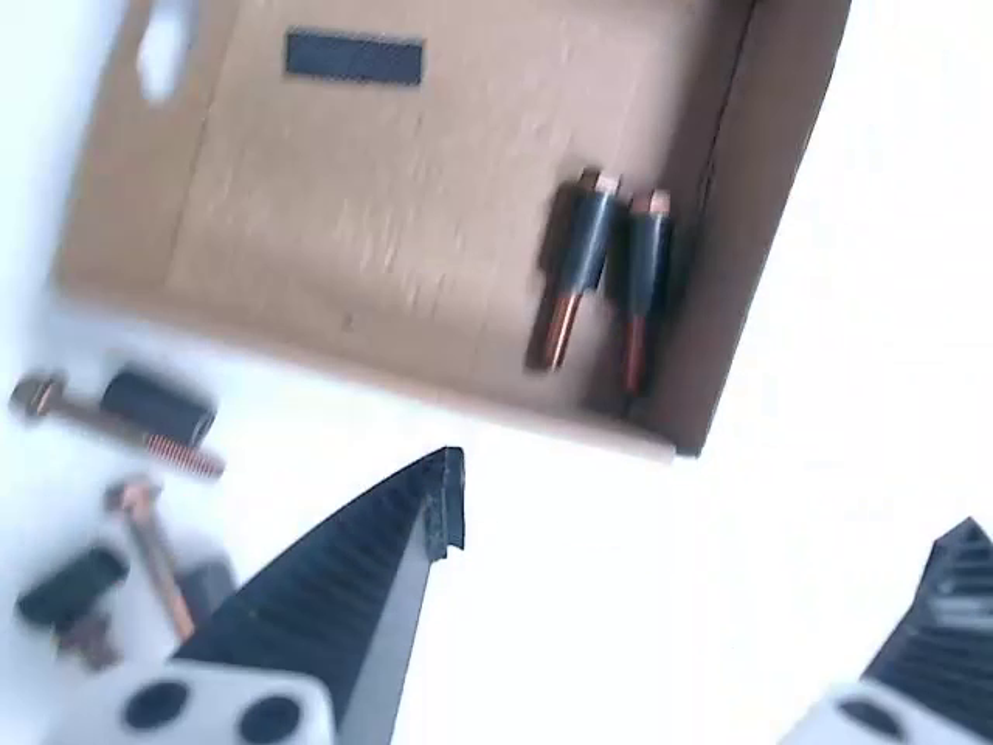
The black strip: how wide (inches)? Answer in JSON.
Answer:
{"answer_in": 0.7}
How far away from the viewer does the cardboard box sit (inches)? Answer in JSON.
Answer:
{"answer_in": 9.3}
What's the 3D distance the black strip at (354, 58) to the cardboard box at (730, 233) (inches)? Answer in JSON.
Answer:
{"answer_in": 5.8}
